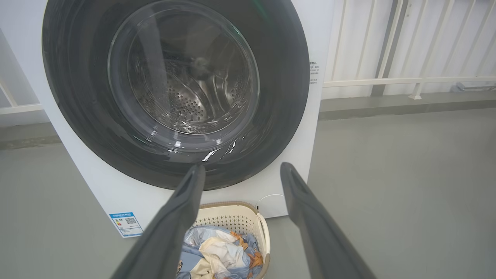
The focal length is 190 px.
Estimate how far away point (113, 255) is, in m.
0.534
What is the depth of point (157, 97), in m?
0.431
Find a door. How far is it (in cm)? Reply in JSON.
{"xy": [286, 96], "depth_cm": 37.6}
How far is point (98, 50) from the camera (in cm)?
31.7
